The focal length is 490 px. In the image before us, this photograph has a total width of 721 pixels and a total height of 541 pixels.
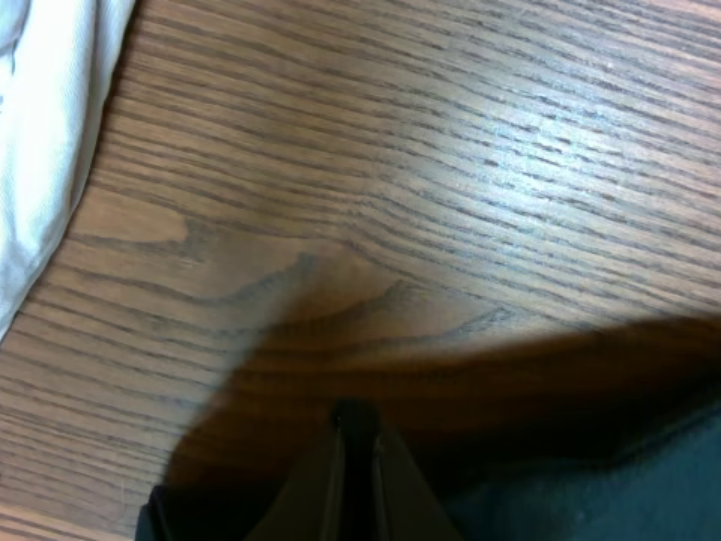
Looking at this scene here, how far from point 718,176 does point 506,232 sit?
0.060 m

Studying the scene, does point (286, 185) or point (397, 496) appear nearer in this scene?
point (397, 496)

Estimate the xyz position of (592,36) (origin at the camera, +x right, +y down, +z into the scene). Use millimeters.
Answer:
(62, -62, 129)

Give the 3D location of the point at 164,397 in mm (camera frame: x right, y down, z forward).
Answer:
(-65, 42, 162)

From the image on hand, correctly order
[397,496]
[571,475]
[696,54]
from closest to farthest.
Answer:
[397,496] < [696,54] < [571,475]

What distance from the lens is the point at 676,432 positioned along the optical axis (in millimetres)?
144

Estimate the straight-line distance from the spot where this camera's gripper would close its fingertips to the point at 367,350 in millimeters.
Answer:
59

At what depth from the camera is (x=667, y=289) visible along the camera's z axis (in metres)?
0.144

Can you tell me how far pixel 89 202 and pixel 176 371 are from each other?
0.059 m

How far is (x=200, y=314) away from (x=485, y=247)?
0.091 metres

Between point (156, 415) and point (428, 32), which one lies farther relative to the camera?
point (156, 415)

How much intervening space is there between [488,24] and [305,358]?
0.110 m

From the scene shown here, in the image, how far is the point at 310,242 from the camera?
14.7 centimetres

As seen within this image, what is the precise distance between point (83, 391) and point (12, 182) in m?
0.075

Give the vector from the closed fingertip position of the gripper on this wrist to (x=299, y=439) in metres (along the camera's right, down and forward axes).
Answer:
(-0.020, 0.023, 0.068)

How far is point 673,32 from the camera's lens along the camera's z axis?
0.128 m

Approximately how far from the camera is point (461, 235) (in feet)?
0.471

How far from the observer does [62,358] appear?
161 mm

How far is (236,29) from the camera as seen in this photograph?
134mm

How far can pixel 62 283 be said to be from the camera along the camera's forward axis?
0.506 ft

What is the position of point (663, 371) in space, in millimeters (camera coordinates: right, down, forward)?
(94, 31, 150)

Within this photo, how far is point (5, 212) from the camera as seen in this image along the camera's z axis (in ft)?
0.411

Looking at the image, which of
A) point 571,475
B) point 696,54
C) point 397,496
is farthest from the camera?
point 571,475

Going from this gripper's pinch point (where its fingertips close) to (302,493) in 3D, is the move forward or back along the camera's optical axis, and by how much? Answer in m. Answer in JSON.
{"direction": "back", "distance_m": 0.030}

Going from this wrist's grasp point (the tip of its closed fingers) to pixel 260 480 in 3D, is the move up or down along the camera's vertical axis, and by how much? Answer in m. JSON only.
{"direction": "down", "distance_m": 0.038}
